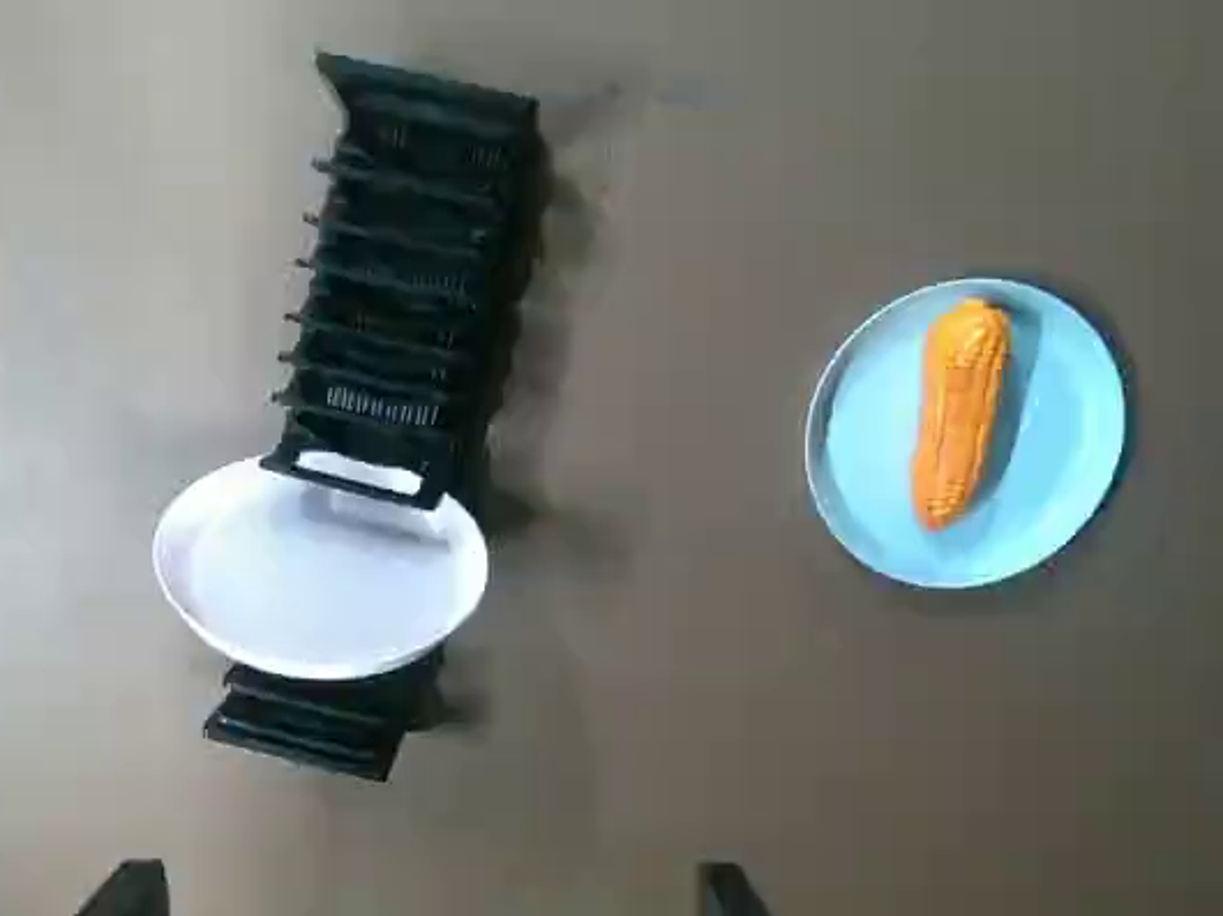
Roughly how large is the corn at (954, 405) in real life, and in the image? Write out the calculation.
True size ≈ 13.3 cm
Edge pixels: (927, 528), (978, 300)
Size in pixels = √((978 - 927)² + (528 - 300)²) = 234 px
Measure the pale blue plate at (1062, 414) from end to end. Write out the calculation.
True size ≈ 18.6 cm
Edge pixels: (806, 433), (1122, 433)
Size in pixels = 1122 - 806 = 316 px
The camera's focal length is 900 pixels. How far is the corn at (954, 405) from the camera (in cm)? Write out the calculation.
Depth = focal length × true size / size in pixels = 900 × 13.3 / 234 = 51.2 cm
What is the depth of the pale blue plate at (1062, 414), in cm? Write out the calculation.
Depth = focal length × true size / size in pixels = 900 × 18.6 / 316 = 53.0 cm
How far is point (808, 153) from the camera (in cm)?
52.4
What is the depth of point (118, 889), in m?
0.127
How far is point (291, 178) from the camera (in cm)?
55.1
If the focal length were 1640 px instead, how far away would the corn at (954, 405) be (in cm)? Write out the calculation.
Depth = focal length × true size / size in pixels = 1640 × 13.3 / 234 = 93.2 cm
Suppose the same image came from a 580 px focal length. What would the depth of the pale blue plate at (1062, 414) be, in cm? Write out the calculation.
Depth = focal length × true size / size in pixels = 580 × 18.6 / 316 = 34.1 cm
